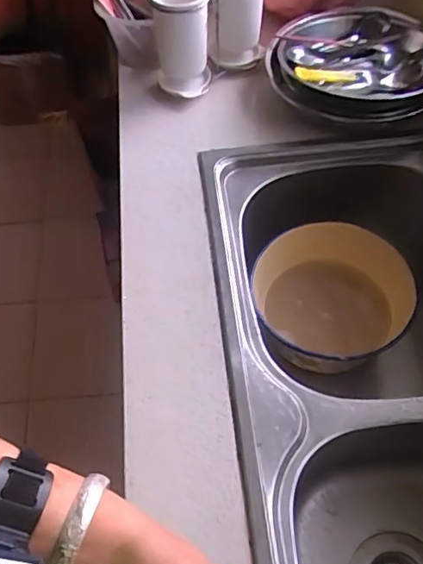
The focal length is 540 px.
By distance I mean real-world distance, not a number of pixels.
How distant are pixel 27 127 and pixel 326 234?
1.400m

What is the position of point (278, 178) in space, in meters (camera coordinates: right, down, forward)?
(0.097, -0.150, 0.806)

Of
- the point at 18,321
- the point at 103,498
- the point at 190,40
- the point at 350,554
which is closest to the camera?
the point at 103,498

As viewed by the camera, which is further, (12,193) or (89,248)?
(12,193)

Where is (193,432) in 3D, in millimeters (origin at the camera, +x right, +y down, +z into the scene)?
(-19, 161, 570)

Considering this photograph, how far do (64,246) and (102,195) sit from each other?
20.6 centimetres

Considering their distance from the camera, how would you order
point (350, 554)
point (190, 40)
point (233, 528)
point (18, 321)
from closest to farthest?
1. point (233, 528)
2. point (350, 554)
3. point (190, 40)
4. point (18, 321)

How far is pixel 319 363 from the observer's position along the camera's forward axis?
77.9 centimetres

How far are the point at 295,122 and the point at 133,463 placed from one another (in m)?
0.538

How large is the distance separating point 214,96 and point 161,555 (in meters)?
0.728

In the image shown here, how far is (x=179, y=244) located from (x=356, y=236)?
0.264m

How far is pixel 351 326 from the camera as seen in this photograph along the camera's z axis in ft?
2.594

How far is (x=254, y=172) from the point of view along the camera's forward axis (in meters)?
0.803

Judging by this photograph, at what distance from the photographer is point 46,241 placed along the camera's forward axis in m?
1.631

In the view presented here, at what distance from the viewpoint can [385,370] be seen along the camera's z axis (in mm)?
767

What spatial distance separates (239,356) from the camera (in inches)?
24.23

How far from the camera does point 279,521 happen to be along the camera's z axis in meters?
0.520

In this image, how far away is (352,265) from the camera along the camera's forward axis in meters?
0.805

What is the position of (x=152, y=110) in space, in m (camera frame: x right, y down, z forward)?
(-0.094, -0.272, 0.880)

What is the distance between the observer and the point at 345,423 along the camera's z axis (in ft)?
1.917

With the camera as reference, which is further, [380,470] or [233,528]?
[380,470]

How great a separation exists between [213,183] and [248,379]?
312mm
